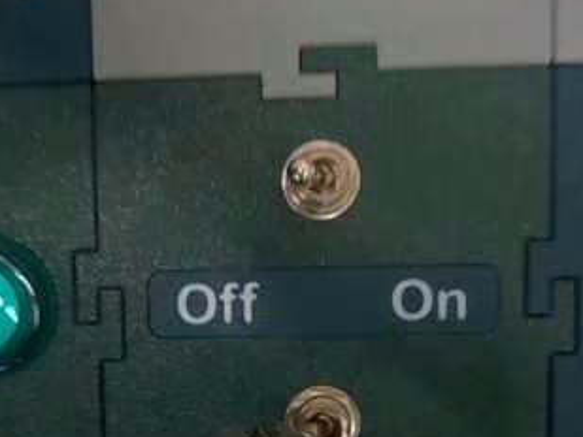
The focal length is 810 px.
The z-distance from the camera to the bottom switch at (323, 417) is 0.174 meters.
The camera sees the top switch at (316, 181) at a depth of 0.177 meters.
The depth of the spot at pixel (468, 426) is 0.177 meters.
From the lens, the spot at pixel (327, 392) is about 0.175 meters away.
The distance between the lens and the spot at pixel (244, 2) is 0.179 meters.
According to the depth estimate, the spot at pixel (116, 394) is 0.175 meters from the camera.
